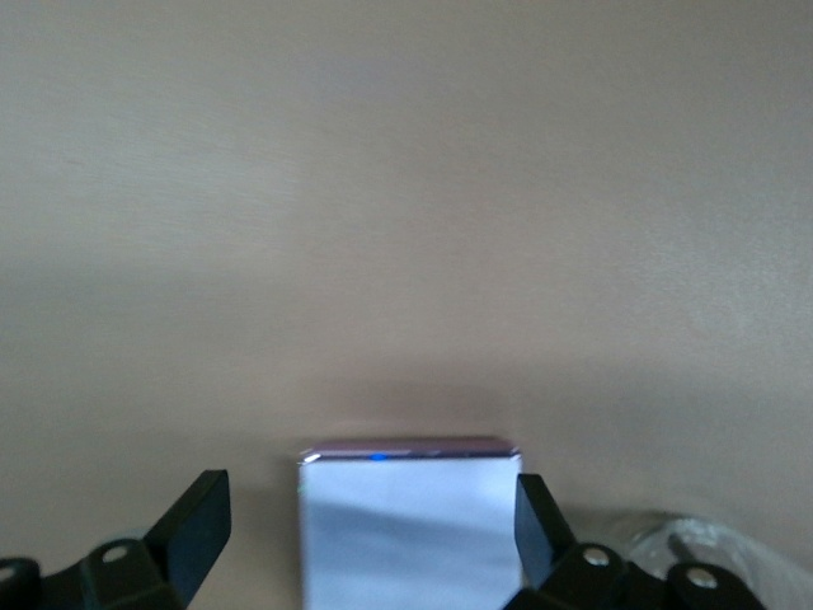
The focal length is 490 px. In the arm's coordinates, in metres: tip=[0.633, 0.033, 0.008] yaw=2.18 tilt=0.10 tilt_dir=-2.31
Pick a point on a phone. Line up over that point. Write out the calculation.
Phone: pixel (409, 528)
Where the gripper would land: (380, 472)
Offset right in the picture ≈ 0.010 m
Offset up in the picture ≈ -0.020 m
Picture right, in the arm's axes = (cos(yaw), sin(yaw)) = (cos(2.18), sin(2.18)) = (-0.572, 0.820)
Picture up, in the arm's axes = (-sin(yaw), cos(yaw)) = (-0.820, -0.572)
Move = offset right · picture right + offset up · picture up = 0.010 · (-0.572, 0.820) + (-0.020) · (-0.820, -0.572) = (0.011, 0.020) m
Target = tip + move = (0.633, 0.033) + (0.011, 0.020) = (0.644, 0.053) m
Distance to move = √(0.011² + 0.020²) = 0.023 m
Lined up to begin with (within 0.02 m)? 0.023 ≥ 0.02, so no
